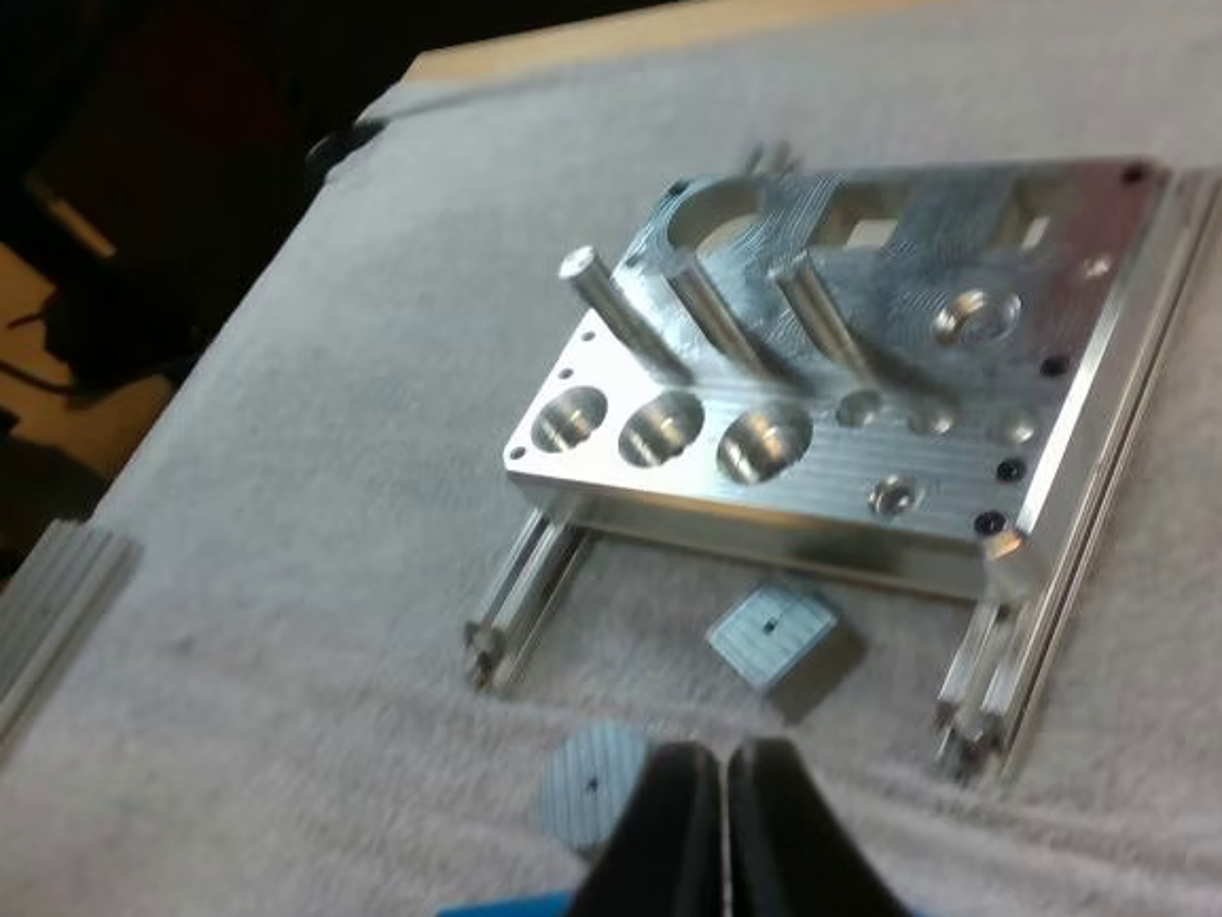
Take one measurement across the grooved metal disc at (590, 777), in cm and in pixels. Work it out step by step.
True size: about 4.7 cm
Edges: (559, 840), (617, 724)
Size in pixels = sqrt((617 - 559)^2 + (840 - 724)^2) = 130 px
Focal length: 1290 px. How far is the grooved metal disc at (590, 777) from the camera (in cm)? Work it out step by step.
Distance from the camera = focal length * true size / size in pixels = 1290 * 4.7 / 130 = 46.6 cm
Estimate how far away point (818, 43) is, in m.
0.76
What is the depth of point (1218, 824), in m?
0.39
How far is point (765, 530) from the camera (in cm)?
49.4
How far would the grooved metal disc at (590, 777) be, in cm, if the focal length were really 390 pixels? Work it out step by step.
Distance from the camera = focal length * true size / size in pixels = 390 * 4.7 / 130 = 14.1 cm
